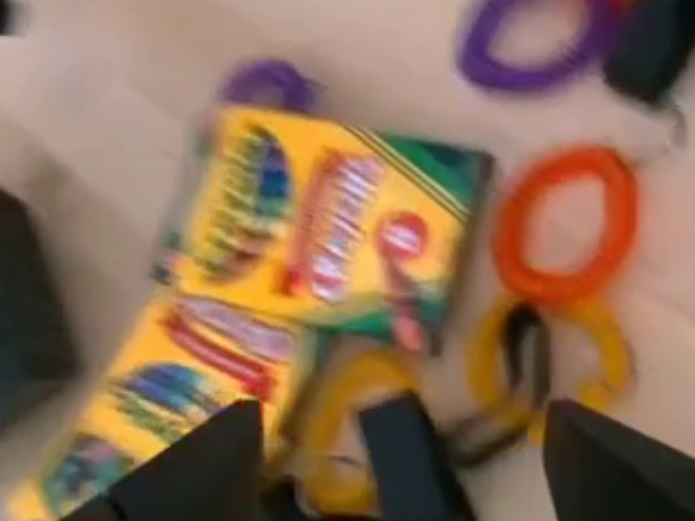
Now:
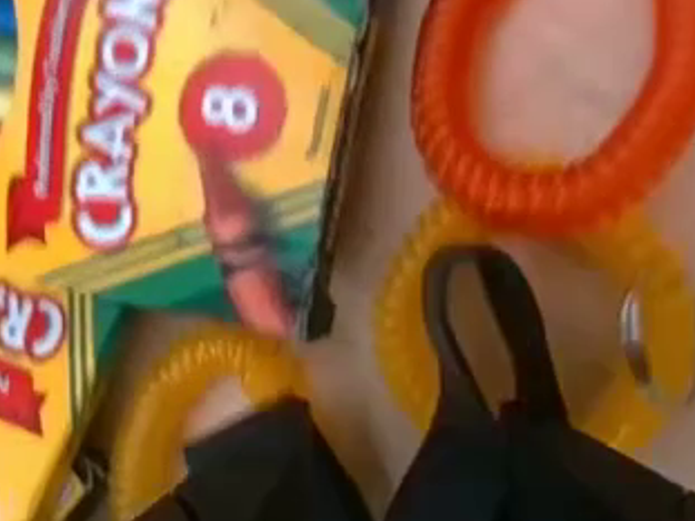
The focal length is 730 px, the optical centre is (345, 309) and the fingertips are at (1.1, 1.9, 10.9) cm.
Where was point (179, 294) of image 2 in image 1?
[365, 326]
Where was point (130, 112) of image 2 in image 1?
[348, 236]
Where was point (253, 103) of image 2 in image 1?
[413, 236]
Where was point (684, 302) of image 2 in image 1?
[619, 342]
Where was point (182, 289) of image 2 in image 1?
[367, 324]
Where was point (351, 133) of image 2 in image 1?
[462, 252]
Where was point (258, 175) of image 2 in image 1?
[413, 270]
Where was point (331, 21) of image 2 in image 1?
[454, 200]
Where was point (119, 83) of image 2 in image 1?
[344, 221]
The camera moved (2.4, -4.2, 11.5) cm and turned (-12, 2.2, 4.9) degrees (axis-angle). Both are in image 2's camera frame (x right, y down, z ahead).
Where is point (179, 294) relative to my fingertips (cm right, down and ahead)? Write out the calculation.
Same point in image 1: (365, 326)
Lens distortion: small
With the camera's turn undone = (365, 326) rotated by (12, -2.2, -4.9) degrees = (332, 171)
Shift in x = 332 - 179 = 153 px
Pixels from centre = 332 - 345 = -13 px
Depth = (focal length * move right - pixels from centre * move ahead) / shift = (730 * 2.4 - (-13) * 11.5) / 153 = (1752 - (-149.5)) / 153 = 1901.5 / 153 = 12.4 cm
Right of the camera = (x - centre x) * depth / focal length = (179 - 345) * 12.4 / 730 = -2.8 cm
Down from the camera = (y - centre y) * depth / focal length = (294 - 309) * 12.4 / 730 = -0.3 cm
From the fingertips = (right, down, depth) - fingertips = (-2.8, -0.3, 12.4) - (1.1, 1.9, 10.9) = (-3.9, -2.2, 1.5) cm
Is that point where the fingertips would close? no
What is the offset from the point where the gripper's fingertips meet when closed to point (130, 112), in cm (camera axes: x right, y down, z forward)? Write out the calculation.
Same point in image 1: (348, 236)
Lens distortion: small
With the camera's turn undone = (348, 236) rotated by (12, -2.2, -4.9) degrees = (306, 77)
Shift in x = 306 - 130 = 176 px
Pixels from centre = 306 - 345 = -39 px
Depth = (focal length * move right - pixels from centre * move ahead) / shift = (730 * 2.4 - (-39) * 11.5) / 176 = (1752 - (-448.5)) / 176 = 2200.5 / 176 = 12.5 cm
Right of the camera = (x - centre x) * depth / focal length = (130 - 345) * 12.5 / 730 = -3.7 cm
Down from the camera = (y - centre y) * depth / focal length = (112 - 309) * 12.5 / 730 = -3.4 cm
From the fingertips = (right, down, depth) - fingertips = (-3.7, -3.4, 12.5) - (1.1, 1.9, 10.9) = (-4.8, -5.3, 1.6) cm
Is that point where the fingertips would close? no
